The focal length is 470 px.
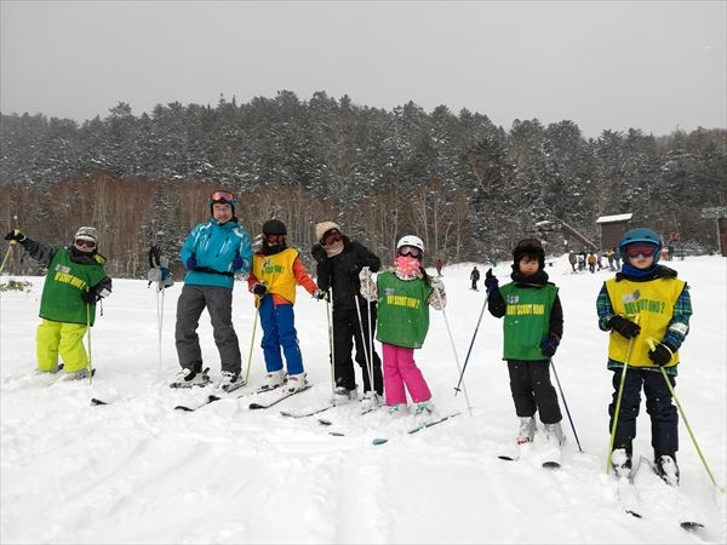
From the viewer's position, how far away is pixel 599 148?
6619cm

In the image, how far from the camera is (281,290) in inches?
200

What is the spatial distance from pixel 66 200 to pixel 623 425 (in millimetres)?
46984

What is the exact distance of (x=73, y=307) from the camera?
17.7 ft

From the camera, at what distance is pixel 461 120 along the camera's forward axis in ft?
231

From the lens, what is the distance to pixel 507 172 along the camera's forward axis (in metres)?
48.9

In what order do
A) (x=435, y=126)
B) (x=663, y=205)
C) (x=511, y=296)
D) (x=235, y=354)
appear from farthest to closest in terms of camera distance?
(x=435, y=126), (x=663, y=205), (x=235, y=354), (x=511, y=296)

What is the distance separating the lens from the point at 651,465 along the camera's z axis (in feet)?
11.0

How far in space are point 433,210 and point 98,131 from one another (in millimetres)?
49839

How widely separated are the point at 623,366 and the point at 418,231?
42.4 metres

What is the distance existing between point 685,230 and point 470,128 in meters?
34.4

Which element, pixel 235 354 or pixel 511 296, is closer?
pixel 511 296

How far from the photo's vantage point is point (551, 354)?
3.61m

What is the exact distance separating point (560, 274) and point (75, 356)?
99.4 ft

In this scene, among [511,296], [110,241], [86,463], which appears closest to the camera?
[86,463]

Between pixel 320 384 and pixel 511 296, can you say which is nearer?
pixel 511 296

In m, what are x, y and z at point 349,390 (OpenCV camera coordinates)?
(-0.15, 1.23, 4.87)

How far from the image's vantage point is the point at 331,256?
5.04 metres

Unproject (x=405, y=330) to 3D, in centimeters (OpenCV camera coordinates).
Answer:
(39, 54, 438)

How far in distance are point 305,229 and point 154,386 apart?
41.6 m

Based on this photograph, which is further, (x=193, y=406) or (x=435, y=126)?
(x=435, y=126)

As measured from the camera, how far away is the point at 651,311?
3367 millimetres

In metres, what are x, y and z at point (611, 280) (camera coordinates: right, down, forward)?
(1.94, 0.06, 3.66)
